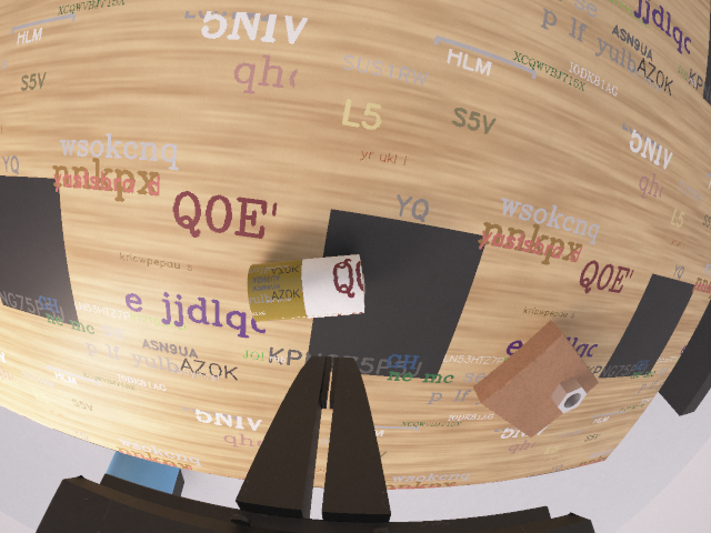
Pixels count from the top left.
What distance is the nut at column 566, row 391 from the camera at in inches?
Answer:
9.4 inches
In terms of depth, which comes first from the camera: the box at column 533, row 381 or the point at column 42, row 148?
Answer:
the point at column 42, row 148
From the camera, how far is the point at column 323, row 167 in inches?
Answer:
7.3 inches
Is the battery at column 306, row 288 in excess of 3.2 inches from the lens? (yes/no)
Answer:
yes
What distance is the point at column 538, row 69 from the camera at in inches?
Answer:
6.6 inches
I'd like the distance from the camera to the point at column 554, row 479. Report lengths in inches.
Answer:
71.4 inches
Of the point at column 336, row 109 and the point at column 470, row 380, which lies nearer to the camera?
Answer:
the point at column 336, row 109
